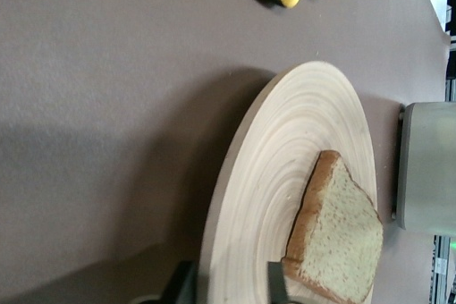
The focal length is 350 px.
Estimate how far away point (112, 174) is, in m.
0.165
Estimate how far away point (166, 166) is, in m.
0.192
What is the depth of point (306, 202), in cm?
28.3
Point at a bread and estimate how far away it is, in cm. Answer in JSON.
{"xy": [339, 240], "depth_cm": 30.4}
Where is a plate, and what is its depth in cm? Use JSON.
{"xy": [267, 197], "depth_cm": 24.1}
